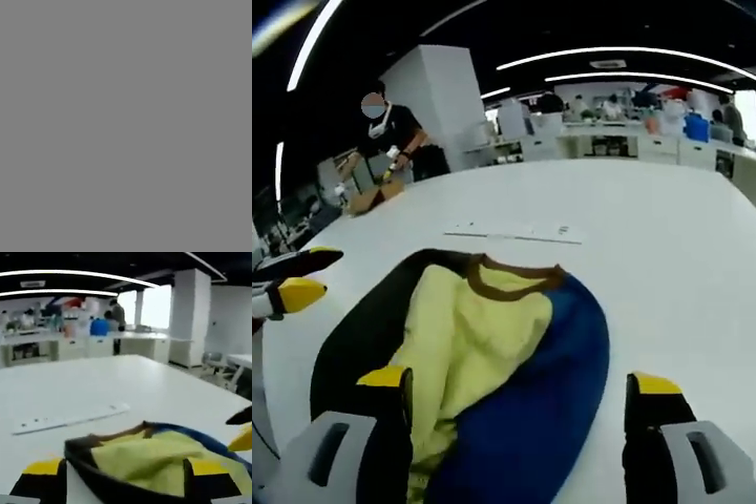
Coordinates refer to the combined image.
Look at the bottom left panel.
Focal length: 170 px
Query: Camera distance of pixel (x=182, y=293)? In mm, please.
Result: 3668 millimeters
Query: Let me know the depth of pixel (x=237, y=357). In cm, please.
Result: 177.4 centimeters
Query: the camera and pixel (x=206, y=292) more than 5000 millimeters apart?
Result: Nope
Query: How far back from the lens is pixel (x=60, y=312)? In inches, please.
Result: 207.4 inches
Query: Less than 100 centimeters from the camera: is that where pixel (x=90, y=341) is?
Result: Nope
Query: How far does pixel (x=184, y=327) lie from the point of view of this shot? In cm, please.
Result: 379.3 centimeters
